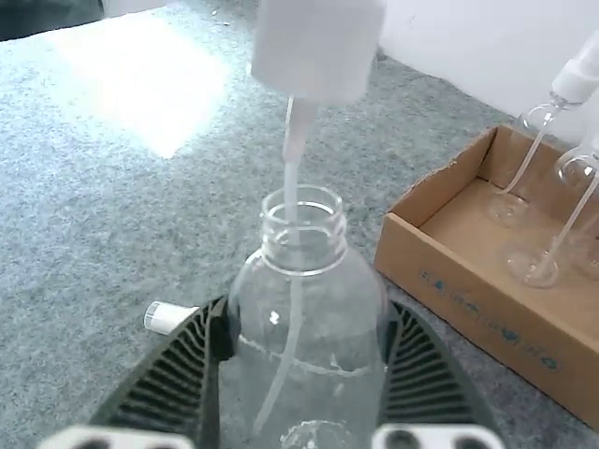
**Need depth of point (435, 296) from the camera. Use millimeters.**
Around 266 millimeters

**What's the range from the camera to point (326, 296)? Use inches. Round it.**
Around 4 inches

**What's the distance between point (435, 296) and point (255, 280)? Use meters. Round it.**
Around 0.18 meters

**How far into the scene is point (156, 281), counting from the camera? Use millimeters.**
Around 273 millimeters

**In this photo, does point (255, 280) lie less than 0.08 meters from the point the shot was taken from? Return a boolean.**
False

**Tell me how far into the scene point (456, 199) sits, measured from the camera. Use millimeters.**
Around 351 millimeters

